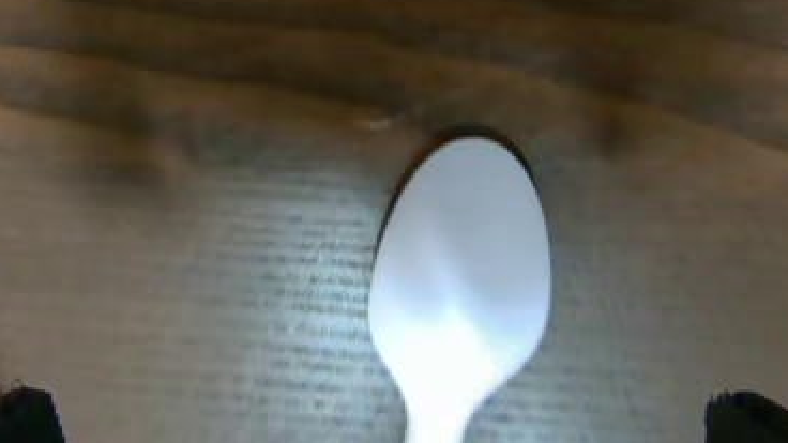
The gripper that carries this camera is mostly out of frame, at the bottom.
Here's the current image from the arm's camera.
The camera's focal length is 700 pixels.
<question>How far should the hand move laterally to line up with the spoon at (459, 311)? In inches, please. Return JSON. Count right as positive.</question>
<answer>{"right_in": 0.6}</answer>
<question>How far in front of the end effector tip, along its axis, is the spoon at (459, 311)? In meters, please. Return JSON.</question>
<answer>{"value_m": 0.035}</answer>
